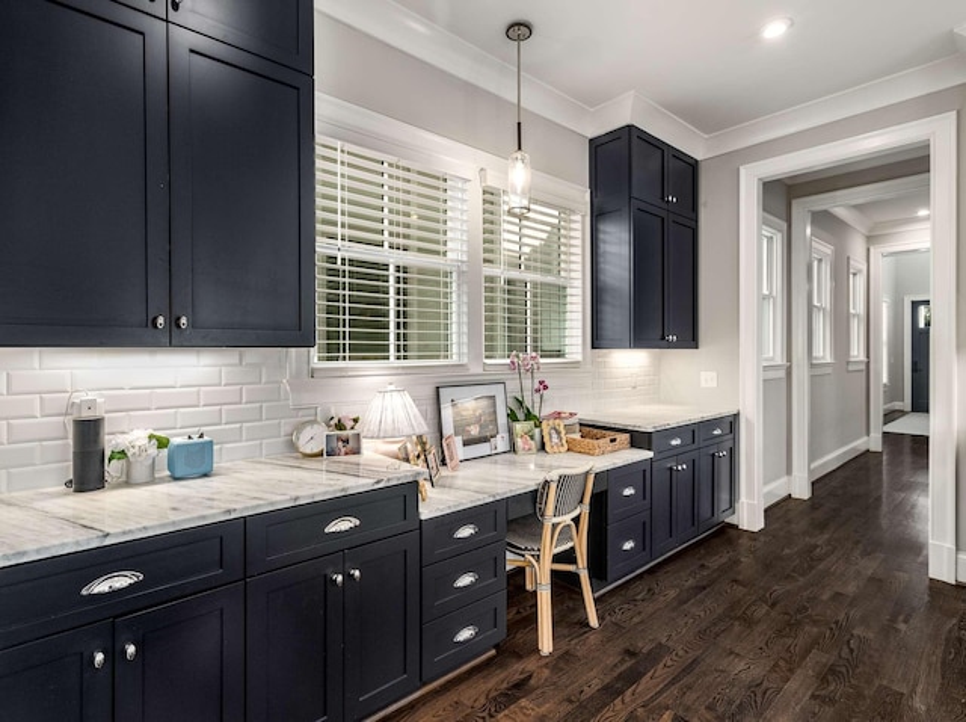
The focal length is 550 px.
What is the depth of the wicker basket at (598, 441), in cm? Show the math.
Edges: (566, 437), (630, 447)
Actual size ~ 38.6 cm
Apparent size = sqrt((630 - 566)**2 + (447 - 437)**2) = 65 px
Depth = focal length * actual size / apparent size = 550 * 38.6 / 65 = 326.6 cm
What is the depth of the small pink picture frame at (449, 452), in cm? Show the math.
Edges: (448, 435), (454, 471)
Actual size ~ 18.4 cm
Apparent size = sqrt((454 - 448)**2 + (471 - 435)**2) = 36 px
Depth = focal length * actual size / apparent size = 550 * 18.4 / 36 = 281.1 cm
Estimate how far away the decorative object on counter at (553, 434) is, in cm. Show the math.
Edges: (554, 419), (554, 453)
Actual size ~ 20.5 cm
Apparent size = 453 - 419 = 34 px
Depth = focal length * actual size / apparent size = 550 * 20.5 / 34 = 331.6 cm
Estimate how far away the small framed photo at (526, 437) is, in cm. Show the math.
Edges: (526, 420), (526, 453)
Actual size ~ 19.2 cm
Apparent size = 453 - 420 = 33 px
Depth = focal length * actual size / apparent size = 550 * 19.2 / 33 = 320.0 cm
